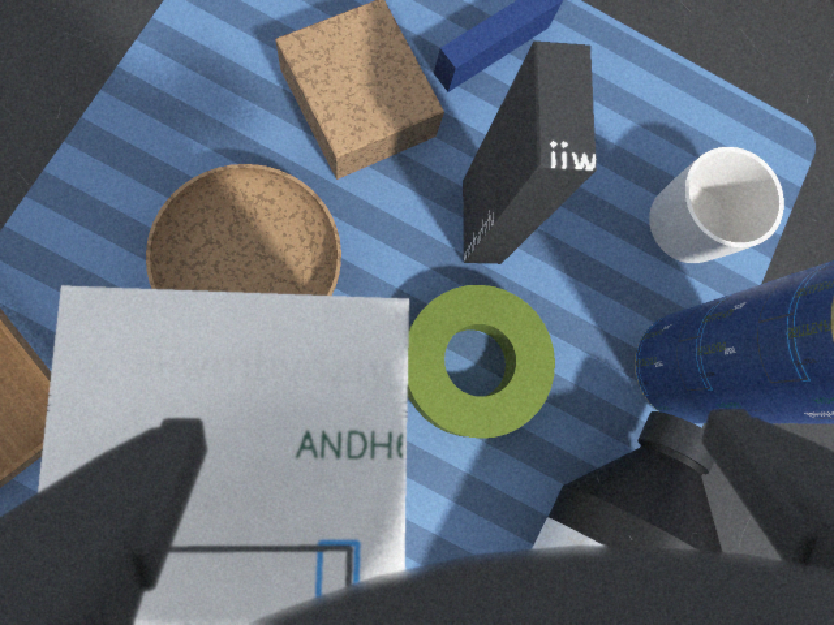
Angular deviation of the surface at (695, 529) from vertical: 53 degrees
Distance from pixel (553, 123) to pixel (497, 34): 0.13 m
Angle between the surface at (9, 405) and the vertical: 90 degrees
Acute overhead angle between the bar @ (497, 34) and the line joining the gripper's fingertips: 36 degrees
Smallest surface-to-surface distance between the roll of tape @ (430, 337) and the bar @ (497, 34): 0.10 m
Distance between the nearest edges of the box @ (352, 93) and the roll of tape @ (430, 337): 0.07 m
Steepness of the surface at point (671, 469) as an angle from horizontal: 41 degrees
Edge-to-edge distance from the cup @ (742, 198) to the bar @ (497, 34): 0.10 m
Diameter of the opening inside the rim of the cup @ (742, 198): 0.04 m
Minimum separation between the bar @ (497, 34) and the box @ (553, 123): 0.05 m
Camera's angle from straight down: 12 degrees
